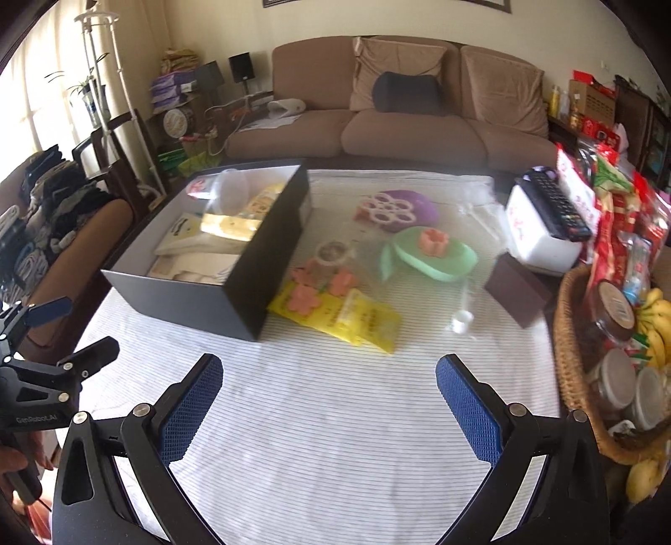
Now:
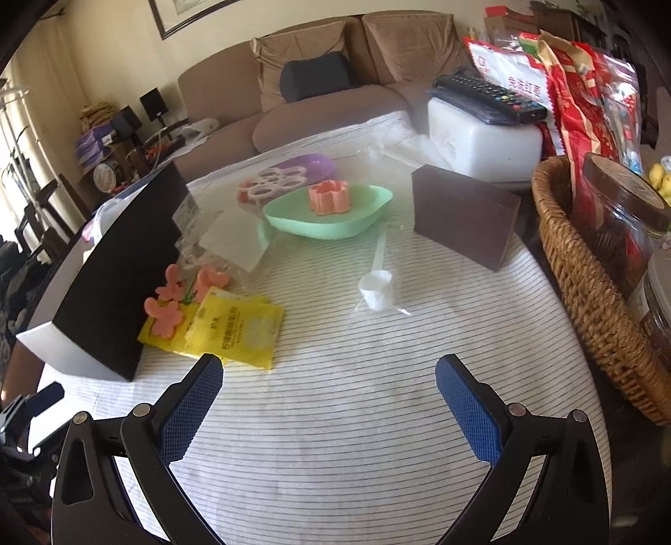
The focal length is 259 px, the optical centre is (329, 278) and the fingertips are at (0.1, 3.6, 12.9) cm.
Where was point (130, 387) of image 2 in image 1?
[254, 346]
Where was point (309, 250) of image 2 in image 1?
[417, 279]
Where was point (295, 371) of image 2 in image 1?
[405, 357]
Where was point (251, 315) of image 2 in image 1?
[384, 317]
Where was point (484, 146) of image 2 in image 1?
[542, 245]
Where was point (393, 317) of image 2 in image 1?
[465, 339]
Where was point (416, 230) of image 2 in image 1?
[486, 288]
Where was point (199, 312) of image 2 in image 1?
[349, 306]
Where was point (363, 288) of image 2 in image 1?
[456, 319]
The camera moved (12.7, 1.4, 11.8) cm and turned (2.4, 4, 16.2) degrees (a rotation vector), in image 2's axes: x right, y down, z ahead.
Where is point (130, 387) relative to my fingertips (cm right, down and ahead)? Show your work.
Match in image 1: (254, 346)
Lens distortion: too large to triangulate
Depth by eye ≈ 20.5 cm
Right of the camera ≈ -22.2 cm
Down from the camera ≈ 12.1 cm
From the fingertips = (right, down, depth) − fingertips = (-22.2, 12.1, 20.5) − (0.1, 3.6, 12.9) = (-22.3, 8.5, 7.6) cm
Would the fingertips close on that exact spot? no
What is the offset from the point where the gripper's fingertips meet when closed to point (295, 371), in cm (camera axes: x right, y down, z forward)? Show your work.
Match in image 1: (405, 357)
Lens distortion: too large to triangulate
Depth by eye ≈ 18.6 cm
Right of the camera ≈ -2.6 cm
Down from the camera ≈ 7.1 cm
From the fingertips = (right, down, depth) − fingertips = (-2.6, 7.1, 18.6) − (0.1, 3.6, 12.9) = (-2.7, 3.5, 5.7) cm
Would the fingertips close on that exact spot? no
